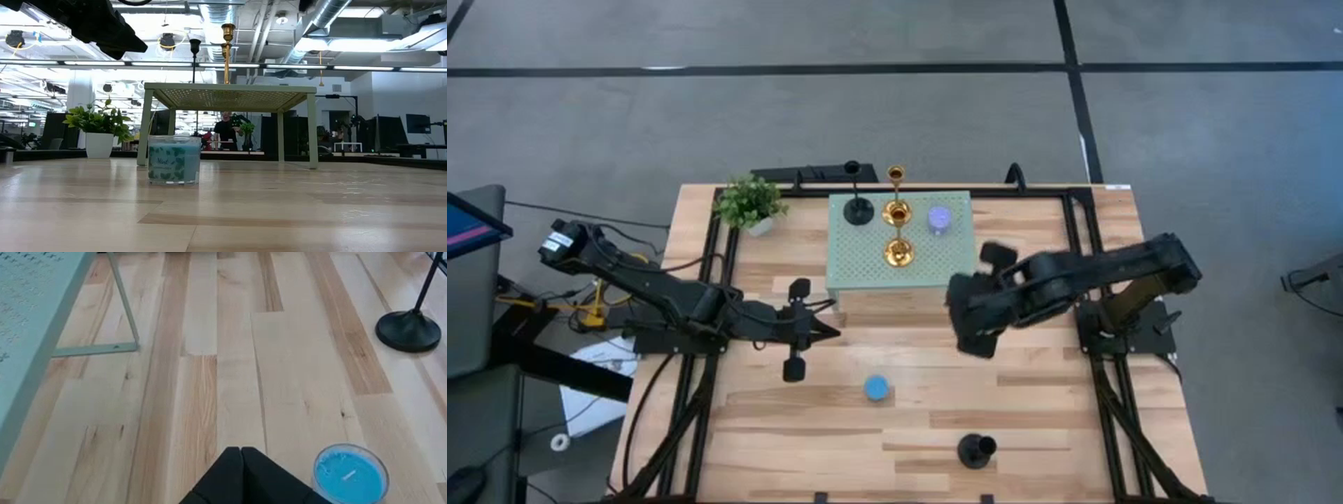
From where the picture was taken, the spot at 254,404 is about 36.5 centimetres away.
The vector from the spot at 28,433 to the spot at 233,459 has a length of 34.0 centimetres.
Looking through the camera, the spot at 28,433 is about 35.6 centimetres away.
The black holder located at 409,330 has a depth from the camera of 41.1 centimetres.
By my estimate, the spot at 271,309 is 48.7 centimetres from the camera.
Seen from the camera, the blue holder located at 351,475 lies at a depth of 25.8 centimetres.
From the viewpoint of this photo, the spot at 303,383 is 38.3 centimetres away.
